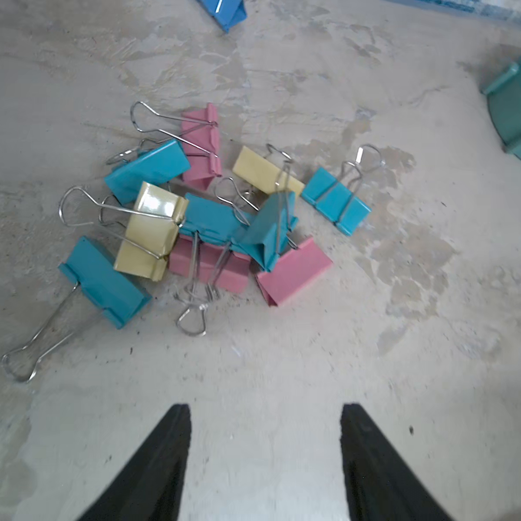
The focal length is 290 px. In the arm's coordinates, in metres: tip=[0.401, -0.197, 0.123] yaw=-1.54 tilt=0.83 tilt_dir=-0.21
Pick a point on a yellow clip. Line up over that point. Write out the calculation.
Yellow clip: pixel (153, 232)
Spot straight below the gripper: (230, 388)
Offset right in the picture ≈ -0.053 m
Offset up in the picture ≈ 0.087 m
Picture right, in the arm's axes = (cos(yaw), sin(yaw)) = (cos(-1.54), sin(-1.54)) = (0.031, -1.000)
Picture up, in the arm's axes = (-sin(yaw), cos(yaw)) = (1.000, 0.031)
Move = offset right × picture right + offset up × picture up = -0.053 × (0.031, -1.000) + 0.087 × (1.000, 0.031) = (0.085, 0.056) m
New position = tip + move = (0.401, -0.197) + (0.085, 0.056) = (0.486, -0.141) m
Length of the move = √(0.085² + 0.056²) = 0.102 m
Lined up to begin with (within 0.02 m)? 0.102 ≥ 0.02, so no
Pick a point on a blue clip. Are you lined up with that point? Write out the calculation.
Blue clip: pixel (165, 161)
Spot straight below the gripper: (230, 388)
Offset right in the picture ≈ -0.051 m
Offset up in the picture ≈ 0.133 m
Picture right, in the arm's axes = (cos(yaw), sin(yaw)) = (cos(-1.54), sin(-1.54)) = (0.031, -1.000)
Picture up, in the arm's axes = (-sin(yaw), cos(yaw)) = (1.000, 0.031)
Move = offset right × picture right + offset up × picture up = -0.051 × (0.031, -1.000) + 0.133 × (1.000, 0.031) = (0.131, 0.055) m
New position = tip + move = (0.401, -0.197) + (0.131, 0.055) = (0.532, -0.142) m
Length of the move = √(0.131² + 0.055²) = 0.142 m
Lined up (within 0.02 m)? 0.142 ≥ 0.02, so no
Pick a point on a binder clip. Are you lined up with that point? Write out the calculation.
Binder clip: pixel (107, 286)
Spot straight below the gripper: (230, 388)
Offset right in the picture ≈ -0.078 m
Offset up in the picture ≈ 0.056 m
Picture right, in the arm's axes = (cos(yaw), sin(yaw)) = (cos(-1.54), sin(-1.54)) = (0.031, -1.000)
Picture up, in the arm's axes = (-sin(yaw), cos(yaw)) = (1.000, 0.031)
Move = offset right × picture right + offset up × picture up = -0.078 × (0.031, -1.000) + 0.056 × (1.000, 0.031) = (0.054, 0.080) m
New position = tip + move = (0.401, -0.197) + (0.054, 0.080) = (0.455, -0.117) m
Length of the move = √(0.054² + 0.080²) = 0.097 m
Lined up (within 0.02 m)? 0.097 ≥ 0.02, so no
